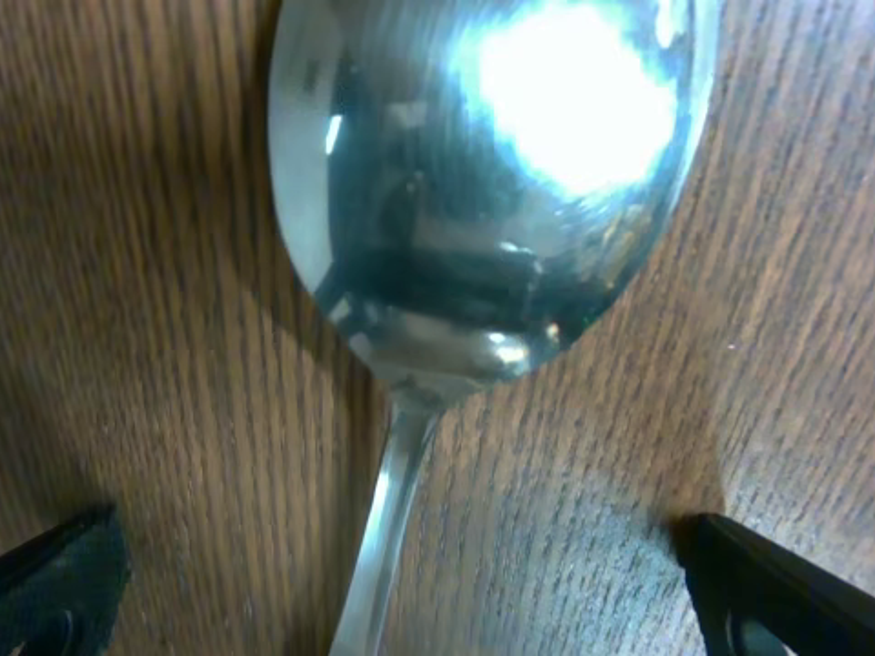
To bring the jaws onto the spoon seen at (485, 121) vertically in the wrist view, the gripper should travel 0.07 meters up.
The spoon seen at (485, 121) lies at roughly 0.06 meters from the camera.
I need to move sideways to line up with the spoon seen at (485, 121), and the move is 0.01 meters right.
